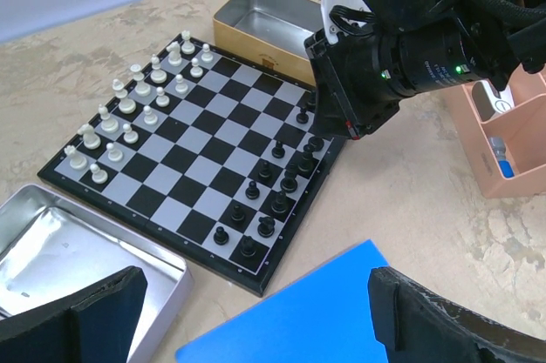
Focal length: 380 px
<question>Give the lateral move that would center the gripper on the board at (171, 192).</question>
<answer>11.2 cm to the left</answer>
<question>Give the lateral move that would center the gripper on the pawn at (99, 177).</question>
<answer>19.0 cm to the left</answer>
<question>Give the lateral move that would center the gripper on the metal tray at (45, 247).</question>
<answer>23.5 cm to the left</answer>
